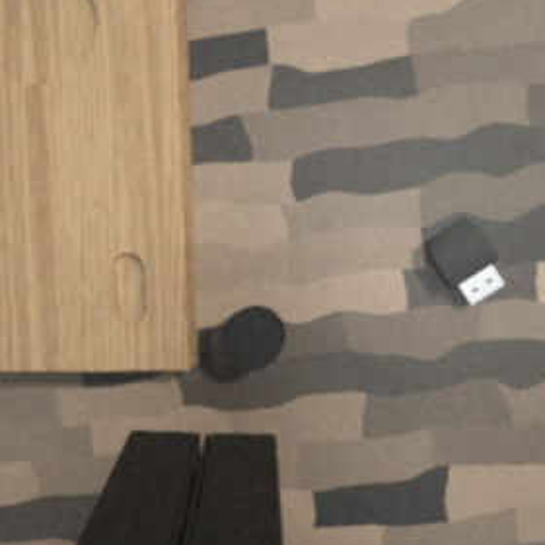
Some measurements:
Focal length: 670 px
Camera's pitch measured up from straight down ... 7°
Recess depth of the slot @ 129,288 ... 0.004 m
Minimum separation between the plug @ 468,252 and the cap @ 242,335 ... 0.061 m
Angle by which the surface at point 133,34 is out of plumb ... 90°
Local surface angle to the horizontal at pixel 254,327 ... 0°
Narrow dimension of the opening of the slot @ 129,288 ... 0.013 m
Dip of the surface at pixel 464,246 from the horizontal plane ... 2°
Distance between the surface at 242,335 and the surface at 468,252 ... 0.088 m
